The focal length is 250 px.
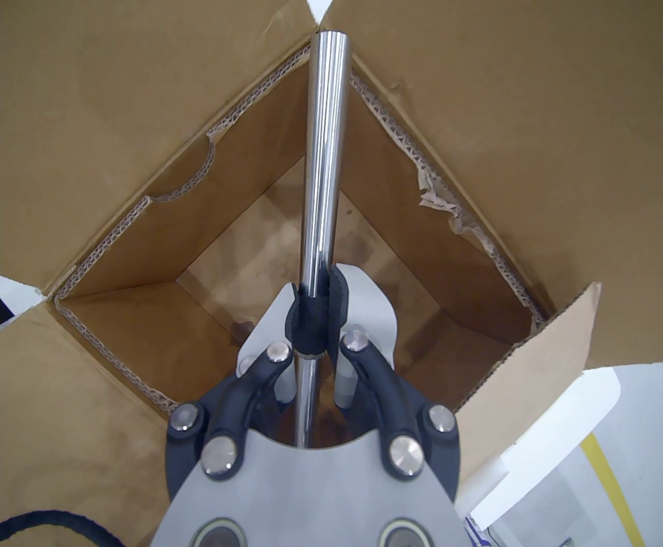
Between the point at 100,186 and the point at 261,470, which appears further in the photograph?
the point at 100,186

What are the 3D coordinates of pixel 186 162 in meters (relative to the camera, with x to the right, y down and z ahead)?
(-0.085, -0.071, 0.153)

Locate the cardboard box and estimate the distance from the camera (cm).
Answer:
(465, 104), 13.1 cm

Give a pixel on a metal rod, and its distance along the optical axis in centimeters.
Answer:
(323, 156), 10.2 centimeters

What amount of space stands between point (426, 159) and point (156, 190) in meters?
0.18

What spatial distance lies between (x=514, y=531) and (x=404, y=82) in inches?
74.01

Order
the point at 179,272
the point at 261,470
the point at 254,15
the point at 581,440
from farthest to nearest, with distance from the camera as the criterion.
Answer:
the point at 581,440
the point at 179,272
the point at 254,15
the point at 261,470

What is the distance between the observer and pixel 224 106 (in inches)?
5.62

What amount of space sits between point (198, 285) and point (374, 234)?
21.8 cm

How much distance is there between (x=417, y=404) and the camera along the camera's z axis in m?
0.07

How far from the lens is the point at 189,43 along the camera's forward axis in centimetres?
11.3

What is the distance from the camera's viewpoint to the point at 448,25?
0.368 feet

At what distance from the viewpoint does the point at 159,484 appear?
13.5 cm

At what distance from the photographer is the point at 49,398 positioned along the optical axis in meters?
0.12

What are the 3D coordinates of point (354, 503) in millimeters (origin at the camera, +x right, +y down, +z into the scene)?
(7, 47, 50)

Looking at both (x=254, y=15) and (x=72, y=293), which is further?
(x=72, y=293)

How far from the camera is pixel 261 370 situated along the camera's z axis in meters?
0.08

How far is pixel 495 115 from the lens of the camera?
12.6 centimetres

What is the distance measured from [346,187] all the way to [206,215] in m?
0.15
